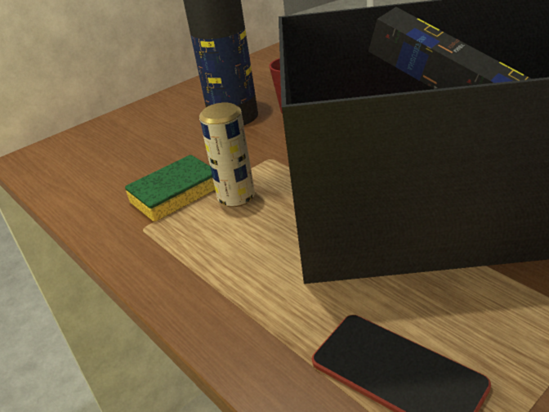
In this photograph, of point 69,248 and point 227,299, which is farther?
point 69,248

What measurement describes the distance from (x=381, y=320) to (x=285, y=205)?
0.239m

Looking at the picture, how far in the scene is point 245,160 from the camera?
74.8 centimetres

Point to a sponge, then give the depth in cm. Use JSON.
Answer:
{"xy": [171, 187], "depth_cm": 78.7}

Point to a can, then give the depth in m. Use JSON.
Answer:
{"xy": [228, 154], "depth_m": 0.727}

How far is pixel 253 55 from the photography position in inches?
48.56

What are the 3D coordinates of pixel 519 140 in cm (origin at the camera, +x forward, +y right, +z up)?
(53.4, 23.5, 6.3)

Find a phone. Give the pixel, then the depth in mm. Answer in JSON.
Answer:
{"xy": [398, 370], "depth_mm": 522}

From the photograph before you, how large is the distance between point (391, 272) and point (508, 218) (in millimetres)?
138

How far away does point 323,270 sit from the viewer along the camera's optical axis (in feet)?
2.066

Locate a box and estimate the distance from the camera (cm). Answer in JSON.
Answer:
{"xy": [434, 54], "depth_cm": 61.4}

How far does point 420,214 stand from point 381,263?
0.247 ft

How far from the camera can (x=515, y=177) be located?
1.835 ft

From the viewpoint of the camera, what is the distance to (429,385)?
19.86 inches

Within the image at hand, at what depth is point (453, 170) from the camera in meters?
0.554

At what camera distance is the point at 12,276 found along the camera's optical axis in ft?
6.874

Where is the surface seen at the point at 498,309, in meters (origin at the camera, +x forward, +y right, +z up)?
(0.575, 0.231, -0.106)

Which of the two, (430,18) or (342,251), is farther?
(430,18)

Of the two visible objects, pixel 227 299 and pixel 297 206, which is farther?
pixel 227 299

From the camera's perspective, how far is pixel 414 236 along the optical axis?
60.3 cm

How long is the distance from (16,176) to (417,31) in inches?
25.71
